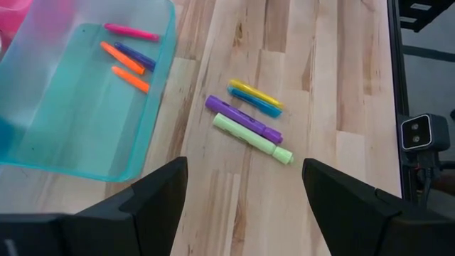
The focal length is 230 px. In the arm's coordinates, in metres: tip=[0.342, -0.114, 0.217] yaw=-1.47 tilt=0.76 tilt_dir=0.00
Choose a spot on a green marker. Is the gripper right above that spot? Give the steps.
Green marker: pixel (223, 123)
Where the gripper would land: (222, 207)
Error right in the picture ≈ -0.002 m
Error up in the picture ≈ 0.111 m
Picture right, in the arm's axes = (cos(yaw), sin(yaw)) = (cos(-1.47), sin(-1.47)) = (0.101, -0.995)
Picture up, in the arm's axes = (-sin(yaw), cos(yaw)) = (0.995, 0.101)
Move = error right × picture right + error up × picture up = -0.002 × (0.101, -0.995) + 0.111 × (0.995, 0.101) = (0.110, 0.013) m
Goal = tip + move = (0.342, -0.114) + (0.110, 0.013) = (0.452, -0.101) m
Length of the move = √(0.110² + 0.013²) = 0.111 m
Lined up (within 0.02 m)? 0.111 ≥ 0.02, so no
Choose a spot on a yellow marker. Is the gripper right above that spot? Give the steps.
Yellow marker: pixel (237, 84)
Where the gripper would land: (222, 207)
Error right in the picture ≈ 0.019 m
Error up in the picture ≈ 0.175 m
Picture right, in the arm's axes = (cos(yaw), sin(yaw)) = (cos(-1.47), sin(-1.47)) = (0.101, -0.995)
Picture up, in the arm's axes = (-sin(yaw), cos(yaw)) = (0.995, 0.101)
Move = error right × picture right + error up × picture up = 0.019 × (0.101, -0.995) + 0.175 × (0.995, 0.101) = (0.176, -0.001) m
Goal = tip + move = (0.342, -0.114) + (0.176, -0.001) = (0.518, -0.115) m
Length of the move = √(0.176² + (-0.001)²) = 0.176 m
Lined up (within 0.02 m)? 0.176 ≥ 0.02, so no
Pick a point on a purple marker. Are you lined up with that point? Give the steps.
Purple marker: pixel (215, 104)
Where the gripper would land: (222, 207)
Error right in the picture ≈ -0.014 m
Error up in the picture ≈ 0.139 m
Picture right, in the arm's axes = (cos(yaw), sin(yaw)) = (cos(-1.47), sin(-1.47)) = (0.101, -0.995)
Picture up, in the arm's axes = (-sin(yaw), cos(yaw)) = (0.995, 0.101)
Move = error right × picture right + error up × picture up = -0.014 × (0.101, -0.995) + 0.139 × (0.995, 0.101) = (0.137, 0.028) m
Goal = tip + move = (0.342, -0.114) + (0.137, 0.028) = (0.479, -0.086) m
Length of the move = √(0.137² + 0.028²) = 0.140 m
Lined up (within 0.02 m)? 0.140 ≥ 0.02, so no
